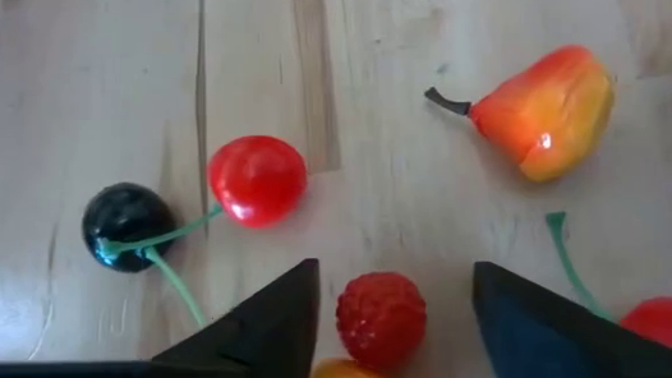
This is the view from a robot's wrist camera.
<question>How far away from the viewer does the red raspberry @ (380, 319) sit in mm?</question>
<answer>Somewhere near 93 mm.</answer>
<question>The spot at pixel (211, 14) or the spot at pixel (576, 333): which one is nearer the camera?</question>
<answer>The spot at pixel (576, 333) is closer.</answer>
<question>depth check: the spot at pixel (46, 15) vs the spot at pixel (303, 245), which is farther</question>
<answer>The spot at pixel (46, 15) is deeper.</answer>
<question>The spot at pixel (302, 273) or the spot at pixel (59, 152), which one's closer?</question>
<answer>The nearer one is the spot at pixel (302, 273).</answer>
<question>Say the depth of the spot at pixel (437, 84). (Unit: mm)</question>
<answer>Roughly 123 mm.</answer>
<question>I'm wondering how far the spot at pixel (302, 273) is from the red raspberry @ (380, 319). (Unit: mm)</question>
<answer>The distance is about 21 mm.</answer>
